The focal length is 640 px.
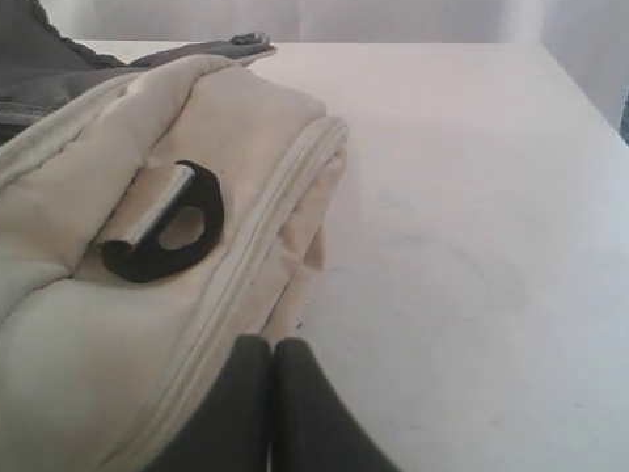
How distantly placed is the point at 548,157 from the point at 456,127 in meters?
0.078

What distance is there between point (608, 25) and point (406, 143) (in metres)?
0.410

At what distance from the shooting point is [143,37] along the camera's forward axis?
766mm

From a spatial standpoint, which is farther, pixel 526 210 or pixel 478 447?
pixel 526 210

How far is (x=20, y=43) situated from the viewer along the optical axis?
1.603ft

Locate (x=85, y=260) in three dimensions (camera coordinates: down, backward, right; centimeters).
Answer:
(0.8, -20.6, -7.4)

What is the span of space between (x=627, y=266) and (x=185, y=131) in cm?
29.0

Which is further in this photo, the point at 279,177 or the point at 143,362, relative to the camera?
the point at 279,177

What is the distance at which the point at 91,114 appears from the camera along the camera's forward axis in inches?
8.83

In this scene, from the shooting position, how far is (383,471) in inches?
3.07

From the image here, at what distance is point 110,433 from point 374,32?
0.686 m

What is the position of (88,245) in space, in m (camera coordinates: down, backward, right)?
(0.003, -0.210, -0.075)

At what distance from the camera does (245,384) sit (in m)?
0.096

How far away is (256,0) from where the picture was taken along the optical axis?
74.2 cm

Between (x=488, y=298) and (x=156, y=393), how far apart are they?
0.248 m

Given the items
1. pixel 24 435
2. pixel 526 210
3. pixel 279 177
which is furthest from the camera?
pixel 526 210

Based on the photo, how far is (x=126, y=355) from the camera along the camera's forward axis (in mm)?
172

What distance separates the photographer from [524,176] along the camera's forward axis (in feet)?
1.594

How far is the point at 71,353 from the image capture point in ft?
0.533

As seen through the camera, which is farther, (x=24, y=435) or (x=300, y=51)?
(x=300, y=51)

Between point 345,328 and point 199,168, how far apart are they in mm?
159

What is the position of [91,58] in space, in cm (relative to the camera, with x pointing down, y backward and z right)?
(-14.8, -52.5, -18.6)

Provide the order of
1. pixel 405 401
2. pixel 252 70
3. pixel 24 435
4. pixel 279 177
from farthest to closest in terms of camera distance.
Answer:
pixel 252 70, pixel 405 401, pixel 279 177, pixel 24 435
